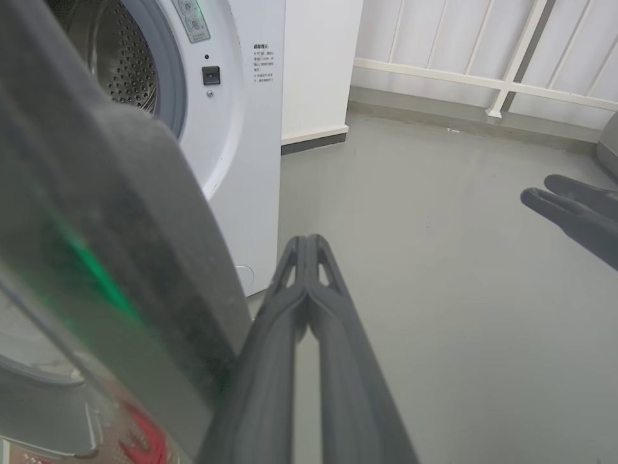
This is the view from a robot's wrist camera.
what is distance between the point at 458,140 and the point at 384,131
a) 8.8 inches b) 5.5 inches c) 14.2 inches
c) 14.2 inches

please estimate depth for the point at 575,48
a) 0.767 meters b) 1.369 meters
b) 1.369 meters

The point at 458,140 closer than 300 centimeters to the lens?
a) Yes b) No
a) Yes

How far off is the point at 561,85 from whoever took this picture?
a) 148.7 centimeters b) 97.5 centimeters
a) 148.7 centimeters

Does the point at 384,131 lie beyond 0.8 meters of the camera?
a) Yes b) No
a) Yes

